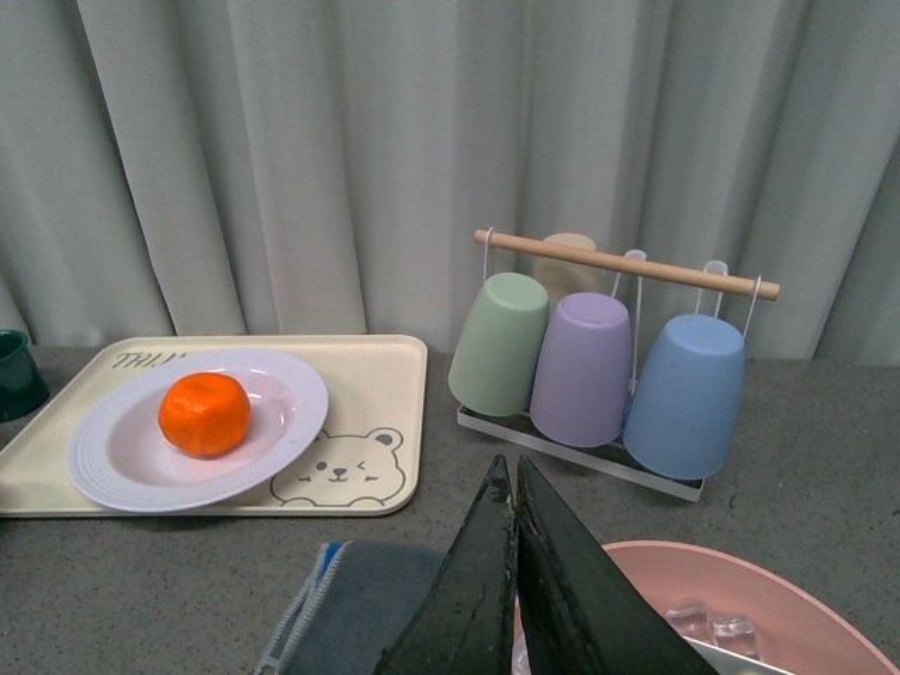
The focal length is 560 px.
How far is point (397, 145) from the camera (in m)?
0.559
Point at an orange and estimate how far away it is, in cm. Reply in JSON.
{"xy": [204, 411], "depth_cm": 48.3}
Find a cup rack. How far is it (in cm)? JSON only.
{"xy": [611, 457], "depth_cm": 49.3}
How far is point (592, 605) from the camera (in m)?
0.066
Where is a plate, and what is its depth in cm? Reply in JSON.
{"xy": [123, 464], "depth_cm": 48.3}
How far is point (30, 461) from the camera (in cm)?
51.0
